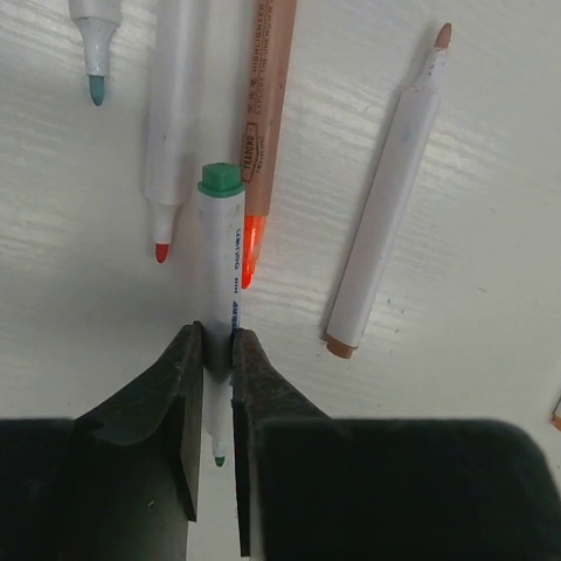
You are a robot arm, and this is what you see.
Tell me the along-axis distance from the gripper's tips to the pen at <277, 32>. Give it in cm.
About 5.3 centimeters, forward only.
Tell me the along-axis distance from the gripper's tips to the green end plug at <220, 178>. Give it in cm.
About 1.3 centimeters, forward only.
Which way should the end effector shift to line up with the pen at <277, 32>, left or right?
For the pen at <277, 32>, it's right.
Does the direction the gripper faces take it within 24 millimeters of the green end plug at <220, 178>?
No
